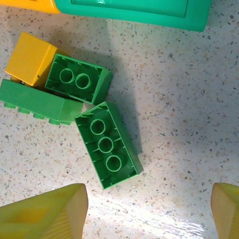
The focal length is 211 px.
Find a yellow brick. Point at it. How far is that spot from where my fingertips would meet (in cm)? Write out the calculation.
Where the fingertips would meet: at (148, 194), depth ≈ 9.3 cm
Yellow brick: at (29, 59), depth ≈ 17.5 cm
Forward = object depth - fingertip depth = 17.5 - 9.3 = 8.2 cm
Right of the fingertips ≈ -9.9 cm
Down from the fingertips ≈ -8.2 cm
Distance = sqrt(forward^2 + right^2 + down^2) = sqrt(8.2^2 + (-9.9)^2 + (-8.2)^2) = 15.2 cm
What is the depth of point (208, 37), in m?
0.18
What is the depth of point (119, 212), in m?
0.18
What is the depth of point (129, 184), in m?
0.18
